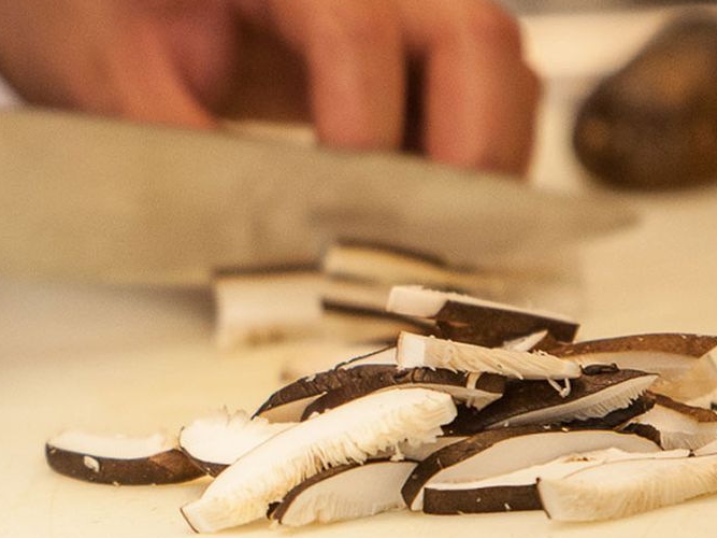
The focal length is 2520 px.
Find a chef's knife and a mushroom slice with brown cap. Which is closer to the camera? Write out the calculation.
Chef's knife: at (132, 199), depth ≈ 61.2 cm
Mushroom slice with brown cap: at (316, 452), depth ≈ 48.2 cm
Comparison: 48.2 < 61.2
Closer: mushroom slice with brown cap
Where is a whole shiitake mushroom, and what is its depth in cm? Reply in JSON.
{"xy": [685, 109], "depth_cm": 69.0}
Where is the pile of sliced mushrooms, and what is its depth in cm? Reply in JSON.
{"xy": [493, 425], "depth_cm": 48.9}
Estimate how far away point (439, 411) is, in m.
0.48
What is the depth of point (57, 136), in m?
0.61
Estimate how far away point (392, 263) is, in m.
0.58
